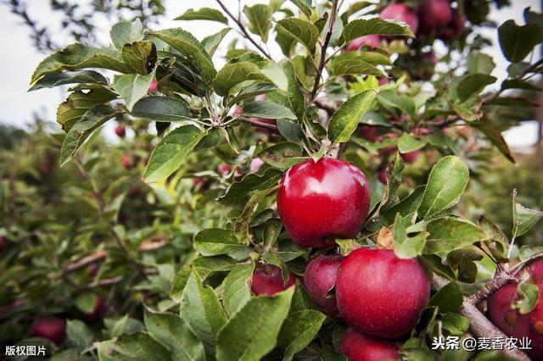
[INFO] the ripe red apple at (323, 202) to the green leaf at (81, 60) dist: 23.2 centimetres
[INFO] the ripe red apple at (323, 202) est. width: 7.8 centimetres
